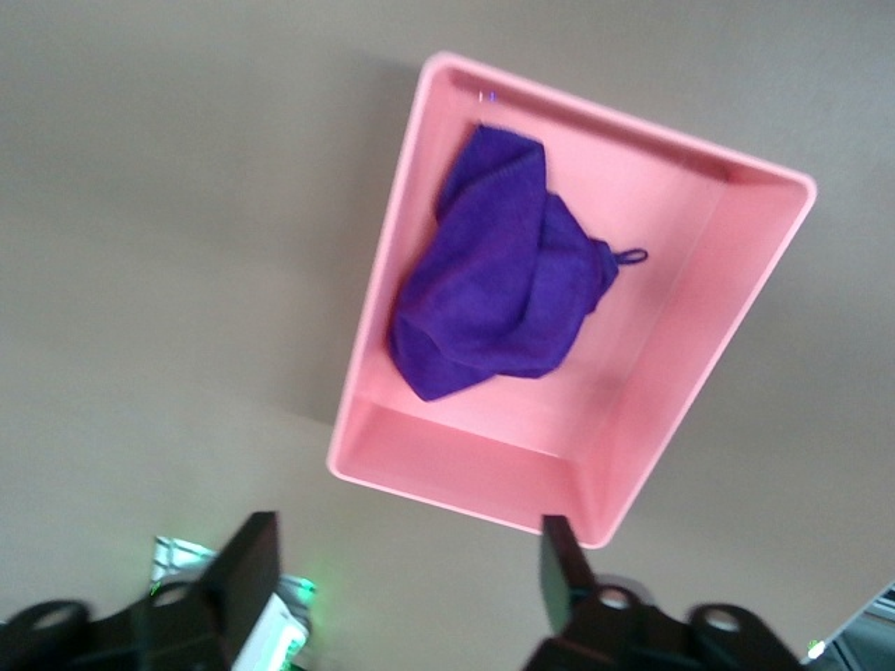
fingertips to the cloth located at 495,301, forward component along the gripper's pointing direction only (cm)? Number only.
28.0
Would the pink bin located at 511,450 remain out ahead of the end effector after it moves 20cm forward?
yes
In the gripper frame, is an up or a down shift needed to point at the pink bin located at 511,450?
down
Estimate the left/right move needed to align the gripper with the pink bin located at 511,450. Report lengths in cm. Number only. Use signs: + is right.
7.3
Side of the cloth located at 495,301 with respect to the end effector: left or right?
right
